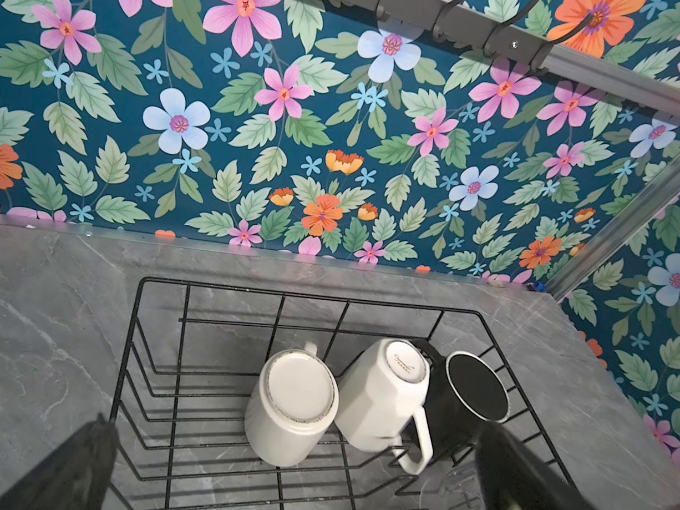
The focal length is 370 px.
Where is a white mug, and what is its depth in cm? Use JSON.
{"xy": [292, 408], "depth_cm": 35.2}
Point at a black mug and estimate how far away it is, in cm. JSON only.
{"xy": [466, 401], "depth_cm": 39.2}
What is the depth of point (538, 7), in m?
0.471
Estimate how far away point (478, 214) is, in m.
0.696
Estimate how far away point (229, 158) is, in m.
0.558
